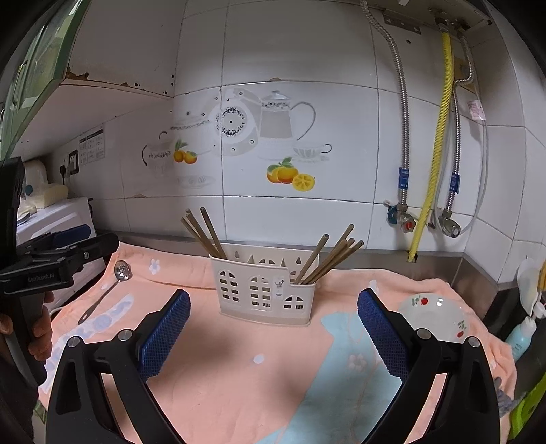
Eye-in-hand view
The distance between the lens and the point at (135, 271) is 51.2cm.
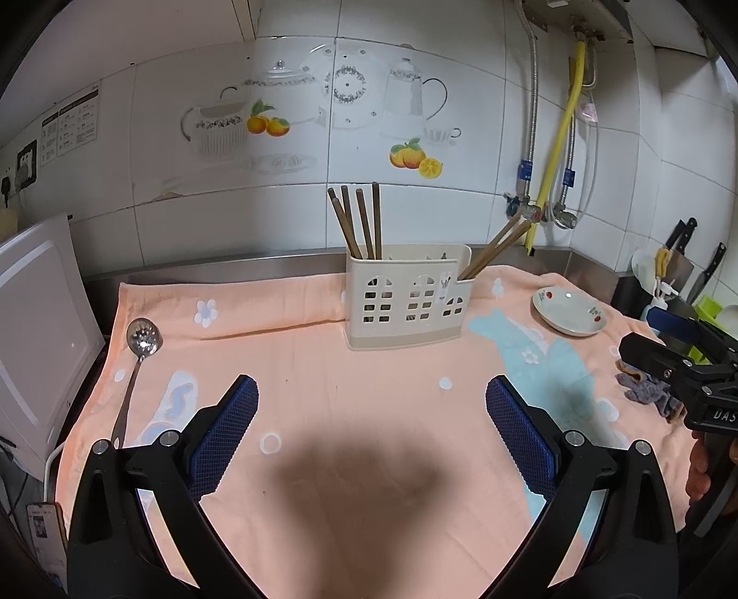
The distance between the lens and the point at (351, 322) is 39.7cm.
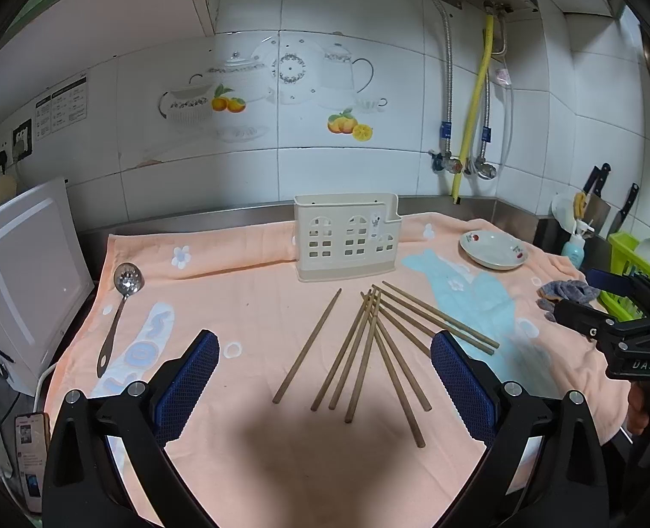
The distance between the lens and the point at (245, 91) is 39.2cm.
